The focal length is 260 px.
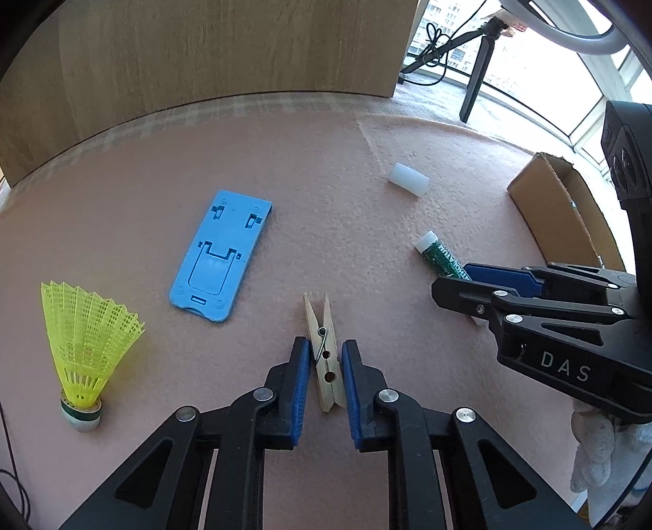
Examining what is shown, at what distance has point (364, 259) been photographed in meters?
0.154

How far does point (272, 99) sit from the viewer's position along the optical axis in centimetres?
21.7

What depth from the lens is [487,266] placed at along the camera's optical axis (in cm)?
14.5

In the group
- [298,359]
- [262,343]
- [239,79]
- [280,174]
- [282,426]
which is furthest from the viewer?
[239,79]

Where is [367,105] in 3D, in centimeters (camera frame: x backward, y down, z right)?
(-24.1, -17.7, 4.5)

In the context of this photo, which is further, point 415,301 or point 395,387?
point 415,301

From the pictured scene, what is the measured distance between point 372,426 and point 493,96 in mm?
650

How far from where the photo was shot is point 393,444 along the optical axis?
2.42 inches

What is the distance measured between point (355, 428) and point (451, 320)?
0.356 feet

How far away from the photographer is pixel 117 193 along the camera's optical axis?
0.475 feet

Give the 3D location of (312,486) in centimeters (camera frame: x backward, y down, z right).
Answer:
(-9.5, 11.4, -0.7)

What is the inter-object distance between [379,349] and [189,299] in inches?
4.20

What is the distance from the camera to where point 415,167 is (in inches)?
7.96

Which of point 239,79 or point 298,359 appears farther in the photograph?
point 239,79

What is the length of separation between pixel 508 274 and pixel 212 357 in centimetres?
17.8

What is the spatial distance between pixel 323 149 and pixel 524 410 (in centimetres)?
26.4

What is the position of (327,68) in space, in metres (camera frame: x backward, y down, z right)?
(-0.214, -0.212, 0.001)

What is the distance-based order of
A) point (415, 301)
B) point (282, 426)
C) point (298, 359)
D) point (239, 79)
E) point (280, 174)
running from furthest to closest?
point (239, 79) > point (280, 174) > point (415, 301) > point (298, 359) > point (282, 426)

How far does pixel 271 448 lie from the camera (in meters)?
0.062

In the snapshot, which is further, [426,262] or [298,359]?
[426,262]

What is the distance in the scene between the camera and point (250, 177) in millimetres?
167

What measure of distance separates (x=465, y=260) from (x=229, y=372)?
17.3cm

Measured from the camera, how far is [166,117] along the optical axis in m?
0.188
